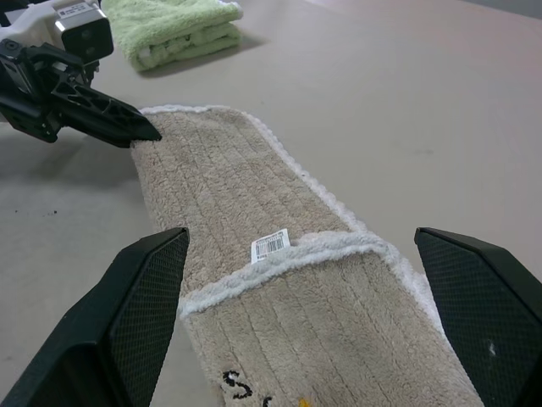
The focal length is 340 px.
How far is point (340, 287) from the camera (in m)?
0.16
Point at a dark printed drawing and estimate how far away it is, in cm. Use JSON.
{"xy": [241, 387], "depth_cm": 13.9}
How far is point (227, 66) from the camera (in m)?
0.38
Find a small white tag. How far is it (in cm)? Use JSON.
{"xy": [271, 245], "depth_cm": 18.3}
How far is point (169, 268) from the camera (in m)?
0.09
